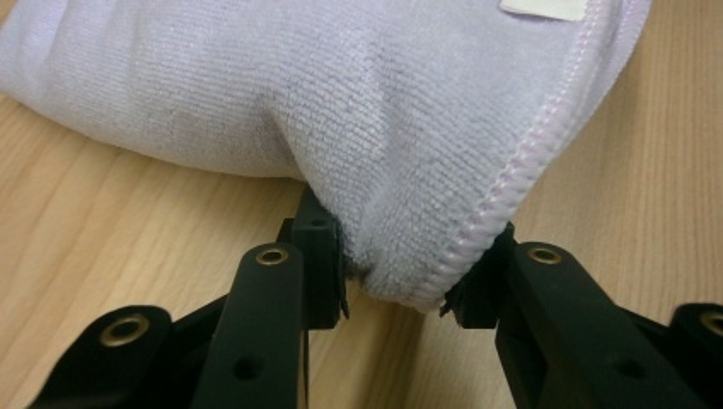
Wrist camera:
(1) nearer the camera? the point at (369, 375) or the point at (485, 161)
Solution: the point at (485, 161)
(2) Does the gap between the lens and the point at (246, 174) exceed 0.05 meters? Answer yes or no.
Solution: yes
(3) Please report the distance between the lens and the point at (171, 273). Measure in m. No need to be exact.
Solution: 0.12 meters
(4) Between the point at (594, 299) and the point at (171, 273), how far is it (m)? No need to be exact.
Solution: 0.12 meters
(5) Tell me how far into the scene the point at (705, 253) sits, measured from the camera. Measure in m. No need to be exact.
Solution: 0.12 meters
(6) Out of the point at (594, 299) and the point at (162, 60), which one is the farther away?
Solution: the point at (162, 60)
